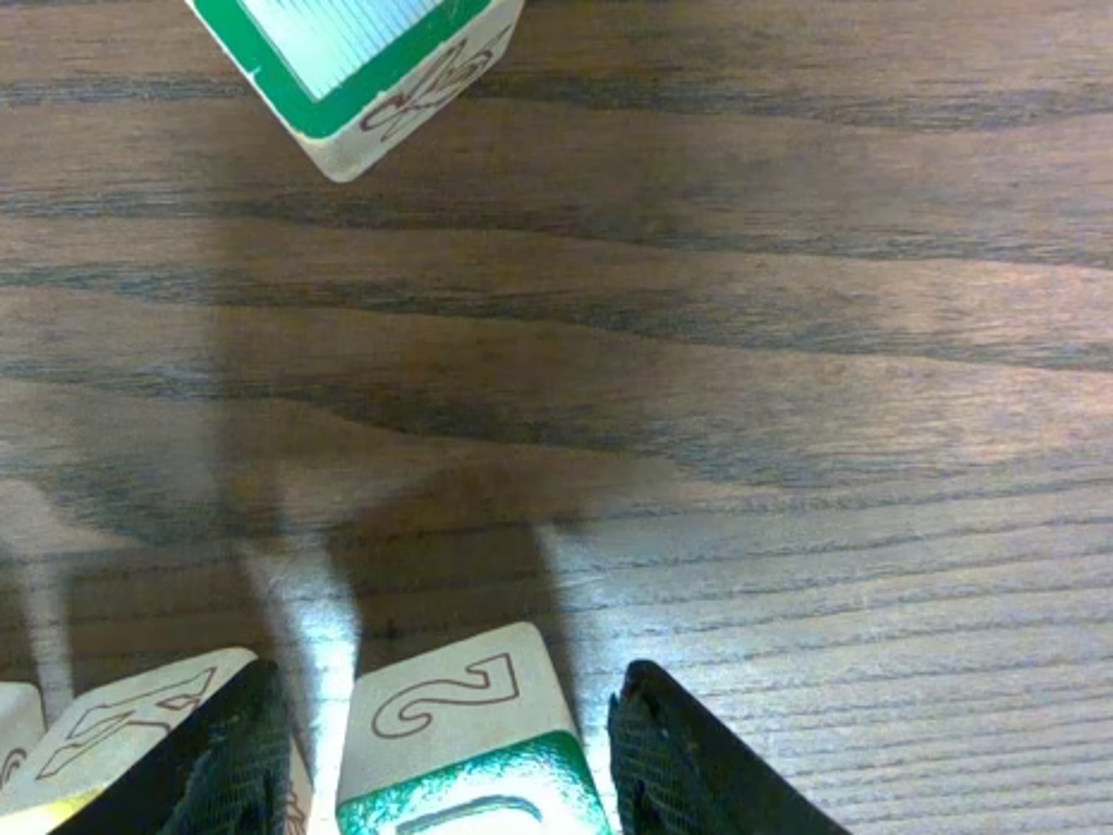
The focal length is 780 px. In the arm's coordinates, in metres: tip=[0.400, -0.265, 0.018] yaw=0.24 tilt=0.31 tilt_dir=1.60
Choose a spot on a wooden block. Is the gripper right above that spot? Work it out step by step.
Wooden block: at (467, 778)
Where the gripper would land: (435, 699)
Error right in the picture ≈ 0.003 m
Error up in the picture ≈ -0.006 m
Picture right, in the arm's axes = (cos(yaw), sin(yaw)) = (cos(0.24), sin(0.24)) = (0.971, 0.238)
Picture up, in the arm's axes = (-sin(yaw), cos(yaw)) = (-0.238, 0.971)
Move = error right * picture right + error up * picture up = 0.003 * (0.971, 0.238) + (-0.006) * (-0.238, 0.971) = (0.004, -0.005) m
Target = tip + move = (0.400, -0.265) + (0.004, -0.005) = (0.404, -0.270) m
Distance to move = sqrt(0.004^2 + (-0.005)^2) = 0.006 m
Lined up (within 0.02 m)? 0.006 < 0.02, so yes
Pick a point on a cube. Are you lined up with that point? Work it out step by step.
Cube: at (355, 63)
Where the gripper would land: (435, 699)
Error right in the picture ≈ -0.009 m
Error up in the picture ≈ 0.071 m
Picture right, in the arm's axes = (cos(yaw), sin(yaw)) = (cos(0.24), sin(0.24)) = (0.971, 0.238)
Picture up, in the arm's axes = (-sin(yaw), cos(yaw)) = (-0.238, 0.971)
Move = error right * picture right + error up * picture up = -0.009 * (0.971, 0.238) + 0.071 * (-0.238, 0.971) = (-0.026, 0.067) m
Target = tip + move = (0.400, -0.265) + (-0.026, 0.067) = (0.374, -0.198) m
Distance to move = sqrt((-0.026)^2 + 0.067^2) = 0.072 m
Lined up (within 0.02 m)? 0.072 >= 0.02, so no
